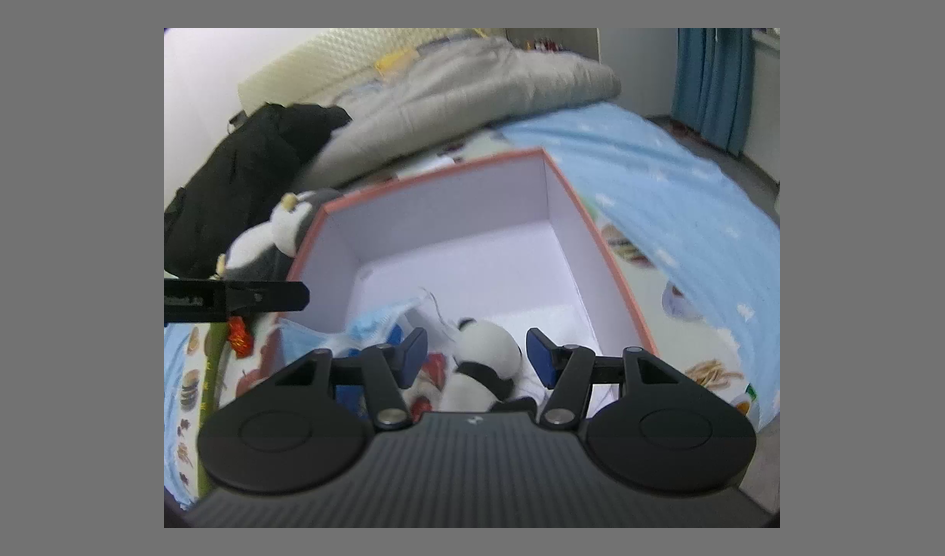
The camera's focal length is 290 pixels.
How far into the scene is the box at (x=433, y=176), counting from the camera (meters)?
0.336
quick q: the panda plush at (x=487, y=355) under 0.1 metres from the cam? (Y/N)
N.
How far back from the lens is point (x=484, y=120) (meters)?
0.615
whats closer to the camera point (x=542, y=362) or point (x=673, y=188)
point (x=542, y=362)
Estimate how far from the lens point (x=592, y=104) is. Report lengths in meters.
0.675
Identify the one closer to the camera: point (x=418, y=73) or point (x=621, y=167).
point (x=621, y=167)
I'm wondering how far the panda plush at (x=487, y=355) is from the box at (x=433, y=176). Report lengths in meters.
0.226
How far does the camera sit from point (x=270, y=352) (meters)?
0.204
